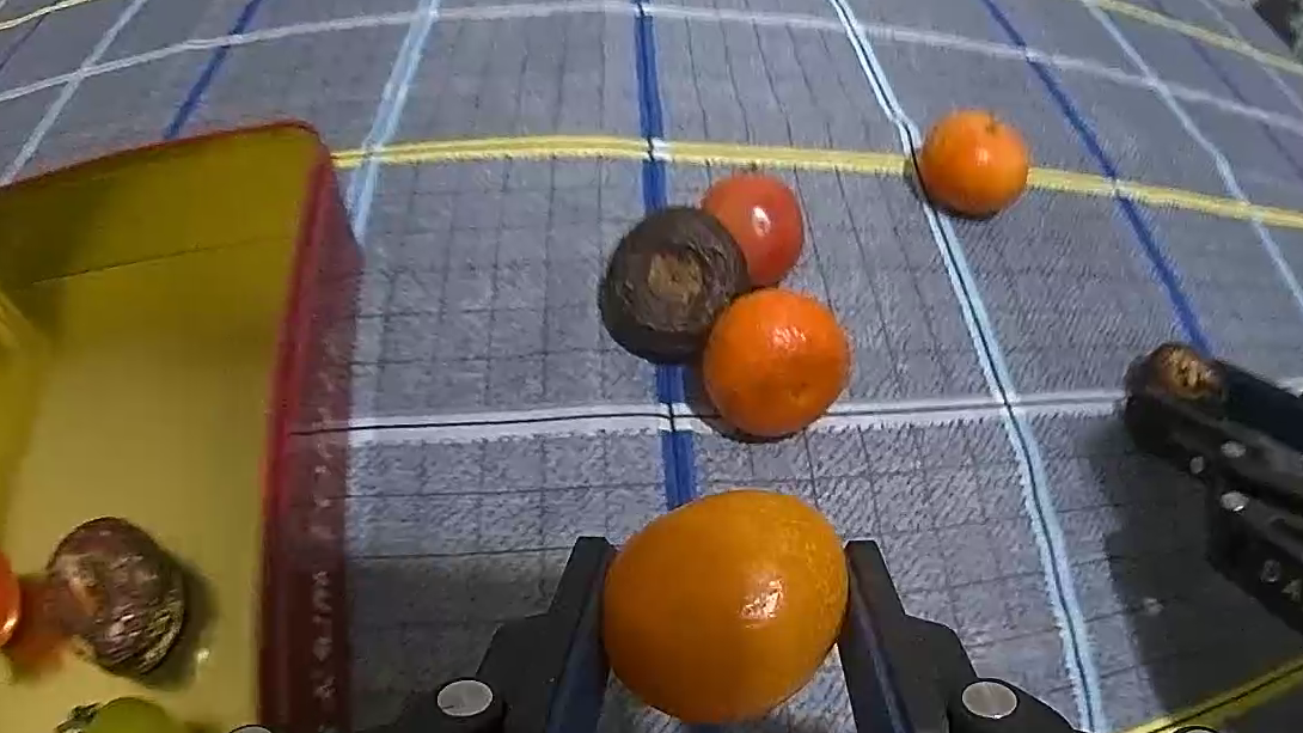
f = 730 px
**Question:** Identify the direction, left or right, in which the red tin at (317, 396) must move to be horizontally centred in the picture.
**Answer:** right

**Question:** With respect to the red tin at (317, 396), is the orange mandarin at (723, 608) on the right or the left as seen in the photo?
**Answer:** right

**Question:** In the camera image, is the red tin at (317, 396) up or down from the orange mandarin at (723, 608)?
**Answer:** up

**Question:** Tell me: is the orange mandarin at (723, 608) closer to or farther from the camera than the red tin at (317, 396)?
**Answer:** closer

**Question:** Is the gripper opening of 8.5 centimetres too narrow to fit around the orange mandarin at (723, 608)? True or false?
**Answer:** false

